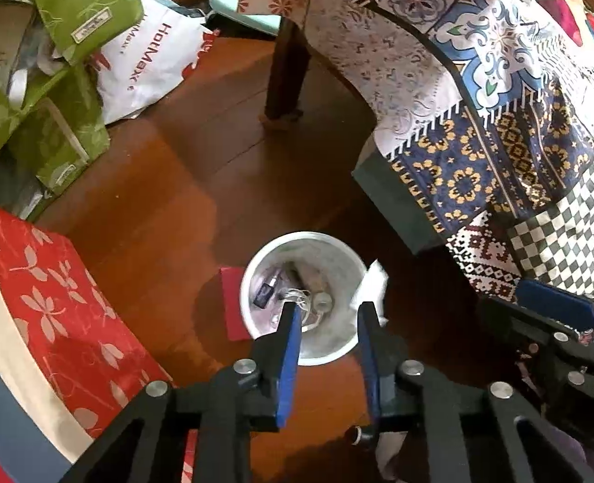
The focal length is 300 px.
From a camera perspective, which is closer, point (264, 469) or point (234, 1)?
point (264, 469)

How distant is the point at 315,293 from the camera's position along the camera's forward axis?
1.786 feet

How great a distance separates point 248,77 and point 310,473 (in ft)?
3.137

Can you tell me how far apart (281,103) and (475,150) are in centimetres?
44.4

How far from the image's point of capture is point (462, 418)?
58 mm

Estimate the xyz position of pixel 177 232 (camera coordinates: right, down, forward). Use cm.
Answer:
(-24.4, -1.8, 56.7)

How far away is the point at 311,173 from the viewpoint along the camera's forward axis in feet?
2.094

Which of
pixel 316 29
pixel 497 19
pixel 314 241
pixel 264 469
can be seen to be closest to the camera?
pixel 497 19

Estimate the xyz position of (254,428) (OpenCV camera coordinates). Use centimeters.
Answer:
(-1.3, 5.1, 6.9)

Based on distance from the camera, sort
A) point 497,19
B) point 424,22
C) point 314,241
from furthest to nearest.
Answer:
point 314,241 > point 424,22 > point 497,19

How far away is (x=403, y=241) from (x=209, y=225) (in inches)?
16.45

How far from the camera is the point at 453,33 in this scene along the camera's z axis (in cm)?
19.0

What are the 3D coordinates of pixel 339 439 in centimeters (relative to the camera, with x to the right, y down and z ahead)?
(7.9, 43.2, 53.4)

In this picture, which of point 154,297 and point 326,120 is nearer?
point 154,297

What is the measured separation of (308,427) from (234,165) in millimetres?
581

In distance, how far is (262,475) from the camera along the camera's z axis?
1.621ft

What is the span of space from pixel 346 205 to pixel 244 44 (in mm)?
544

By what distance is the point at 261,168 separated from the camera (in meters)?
0.622

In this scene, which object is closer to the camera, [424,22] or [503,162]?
[424,22]

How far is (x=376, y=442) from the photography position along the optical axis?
0.531 m

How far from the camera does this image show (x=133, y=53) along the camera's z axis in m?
0.462

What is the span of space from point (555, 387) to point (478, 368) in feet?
2.335

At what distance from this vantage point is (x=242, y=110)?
642mm
